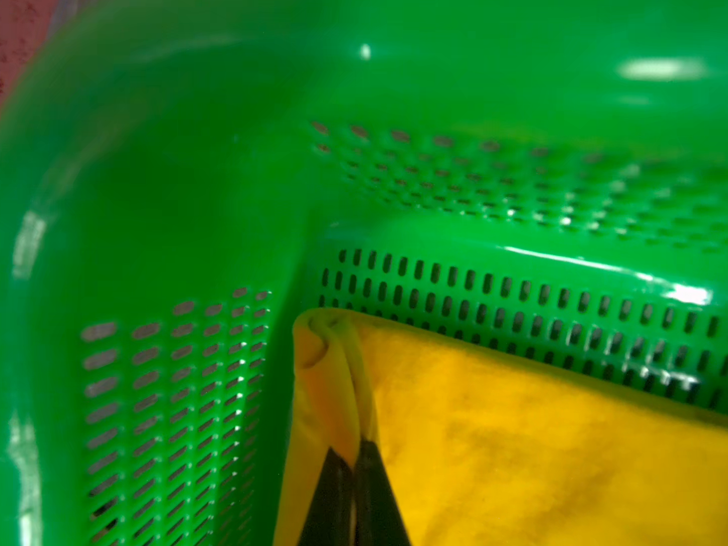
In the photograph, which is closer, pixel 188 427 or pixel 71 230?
pixel 71 230

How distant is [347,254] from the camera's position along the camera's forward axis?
13.9 cm

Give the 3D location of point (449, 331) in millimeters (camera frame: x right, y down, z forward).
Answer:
(33, 21, 133)

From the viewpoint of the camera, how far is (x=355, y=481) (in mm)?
80

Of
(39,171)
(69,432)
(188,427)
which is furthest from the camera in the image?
(188,427)

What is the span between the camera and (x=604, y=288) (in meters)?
0.119

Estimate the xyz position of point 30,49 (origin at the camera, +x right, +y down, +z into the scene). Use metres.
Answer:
(-0.195, -0.122, 0.188)

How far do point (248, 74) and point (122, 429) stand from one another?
0.325 feet

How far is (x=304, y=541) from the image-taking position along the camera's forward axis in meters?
0.065

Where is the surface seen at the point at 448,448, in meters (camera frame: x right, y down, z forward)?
(0.031, 0.062, 0.130)

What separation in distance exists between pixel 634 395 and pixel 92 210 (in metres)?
0.161

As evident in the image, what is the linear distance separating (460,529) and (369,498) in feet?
0.274

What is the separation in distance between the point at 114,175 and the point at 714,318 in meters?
0.172

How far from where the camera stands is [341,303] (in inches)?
5.63

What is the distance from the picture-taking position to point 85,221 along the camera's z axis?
0.066m

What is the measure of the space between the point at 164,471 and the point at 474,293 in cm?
12.5

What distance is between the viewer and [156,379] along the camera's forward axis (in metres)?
0.102

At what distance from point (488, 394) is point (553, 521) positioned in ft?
0.157

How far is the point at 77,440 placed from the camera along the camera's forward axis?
0.277 feet

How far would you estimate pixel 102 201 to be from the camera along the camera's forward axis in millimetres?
66

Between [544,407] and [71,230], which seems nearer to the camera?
[71,230]

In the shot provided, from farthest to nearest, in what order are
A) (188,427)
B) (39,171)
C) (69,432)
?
1. (188,427)
2. (69,432)
3. (39,171)

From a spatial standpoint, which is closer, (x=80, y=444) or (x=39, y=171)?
(x=39, y=171)
